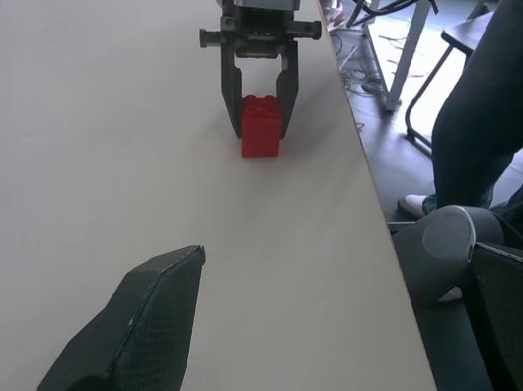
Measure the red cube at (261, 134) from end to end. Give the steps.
Real size ≈ 4.7 cm
Edges: (261, 97), (261, 157)
Size in the image = 157 - 97 = 60 px
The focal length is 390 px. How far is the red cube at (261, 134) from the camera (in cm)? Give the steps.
Depth = focal length · real size / size in the image = 390 · 4.7 / 60 = 30.6 cm
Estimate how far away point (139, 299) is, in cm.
6.8
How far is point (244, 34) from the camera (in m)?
0.278
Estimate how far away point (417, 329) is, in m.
0.228
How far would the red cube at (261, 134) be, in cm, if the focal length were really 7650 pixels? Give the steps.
Depth = focal length · real size / size in the image = 7650 · 4.7 / 60 = 599.2 cm
